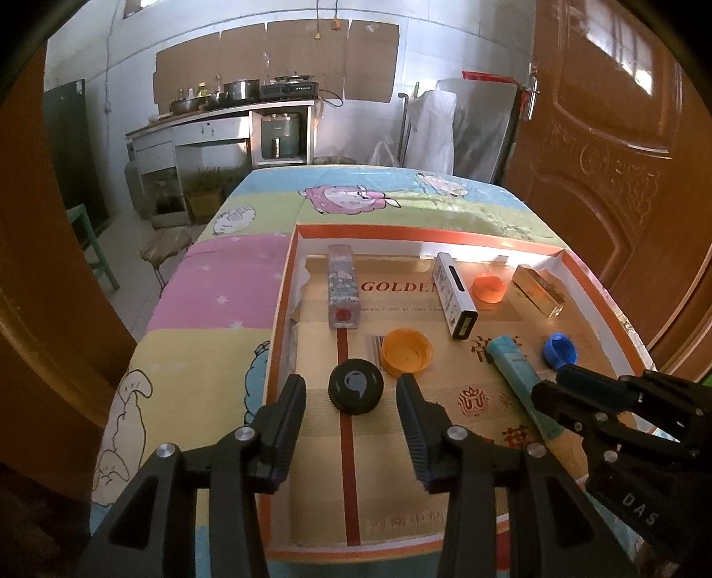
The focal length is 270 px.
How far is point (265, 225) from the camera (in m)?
0.283
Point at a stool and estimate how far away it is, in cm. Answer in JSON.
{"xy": [167, 243], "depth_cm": 90.4}
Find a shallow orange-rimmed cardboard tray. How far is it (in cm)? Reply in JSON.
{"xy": [352, 500], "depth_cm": 10.9}
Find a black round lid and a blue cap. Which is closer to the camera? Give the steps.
Black round lid: pixel (357, 380), depth: about 14.0 cm
Blue cap: pixel (560, 350), depth: about 16.7 cm
Depths: 14.0 < 16.7
Answer: black round lid
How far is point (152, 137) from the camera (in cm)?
104.4
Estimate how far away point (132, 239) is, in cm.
143.2
